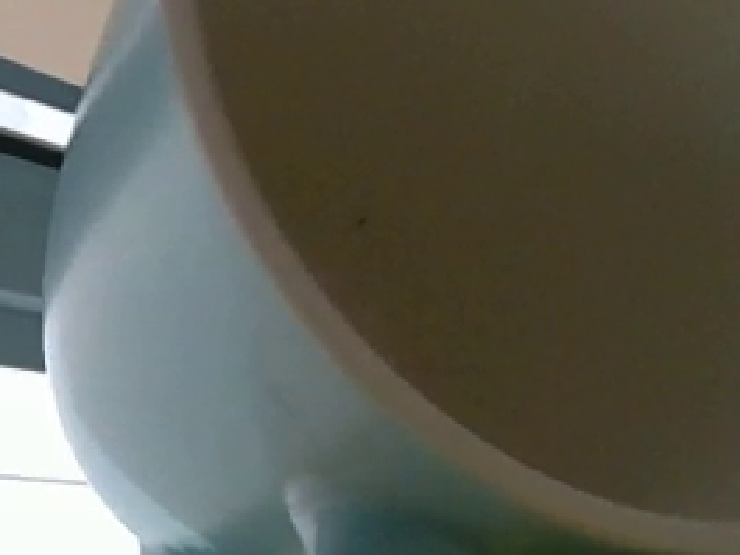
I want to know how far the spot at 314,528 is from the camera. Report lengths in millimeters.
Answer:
About 83 millimeters.
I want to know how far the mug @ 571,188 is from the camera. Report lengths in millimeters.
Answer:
About 137 millimeters.
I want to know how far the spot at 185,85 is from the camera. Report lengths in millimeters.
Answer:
About 69 millimeters.
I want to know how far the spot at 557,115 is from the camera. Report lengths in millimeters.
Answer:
About 137 millimeters.
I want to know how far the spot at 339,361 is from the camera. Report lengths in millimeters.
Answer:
About 70 millimeters.
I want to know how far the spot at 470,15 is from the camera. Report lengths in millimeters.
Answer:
About 132 millimeters.
